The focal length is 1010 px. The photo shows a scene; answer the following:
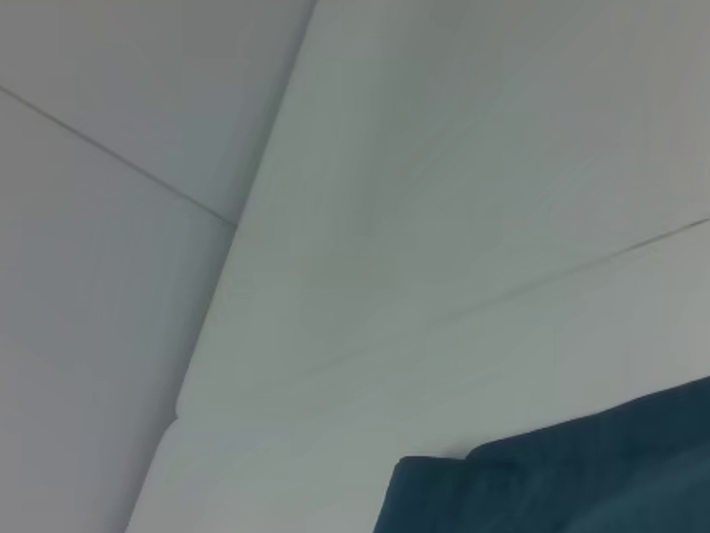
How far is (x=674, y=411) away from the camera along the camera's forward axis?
1.380ft

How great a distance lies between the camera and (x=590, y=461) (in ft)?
1.461

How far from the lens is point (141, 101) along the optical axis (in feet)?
3.272

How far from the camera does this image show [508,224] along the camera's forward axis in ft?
1.956

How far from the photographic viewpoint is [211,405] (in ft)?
2.776

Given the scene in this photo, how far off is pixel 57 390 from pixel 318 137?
1.084 feet

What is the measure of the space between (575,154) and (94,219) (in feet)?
1.706

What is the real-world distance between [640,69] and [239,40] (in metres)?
0.596

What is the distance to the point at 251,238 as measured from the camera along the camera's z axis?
37.90 inches

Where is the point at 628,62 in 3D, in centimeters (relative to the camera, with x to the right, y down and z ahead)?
(15.1, -11.2, 57.7)

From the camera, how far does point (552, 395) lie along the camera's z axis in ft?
1.605

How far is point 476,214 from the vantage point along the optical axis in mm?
631

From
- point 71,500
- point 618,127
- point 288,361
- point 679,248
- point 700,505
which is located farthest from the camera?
point 71,500

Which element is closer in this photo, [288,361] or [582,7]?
[582,7]

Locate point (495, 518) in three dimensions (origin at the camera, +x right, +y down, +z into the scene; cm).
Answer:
(6.6, 11.9, 47.8)

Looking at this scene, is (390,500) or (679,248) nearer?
(679,248)

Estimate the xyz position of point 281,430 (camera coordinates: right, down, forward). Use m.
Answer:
(-0.052, 0.117, 0.713)

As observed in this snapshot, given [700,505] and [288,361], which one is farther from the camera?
[288,361]

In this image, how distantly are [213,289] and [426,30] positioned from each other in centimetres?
33.1

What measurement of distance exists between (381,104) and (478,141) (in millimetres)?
195

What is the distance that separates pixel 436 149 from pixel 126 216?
0.367 m

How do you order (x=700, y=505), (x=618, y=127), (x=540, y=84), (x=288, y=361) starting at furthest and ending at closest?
(x=288, y=361)
(x=540, y=84)
(x=618, y=127)
(x=700, y=505)

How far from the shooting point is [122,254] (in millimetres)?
952
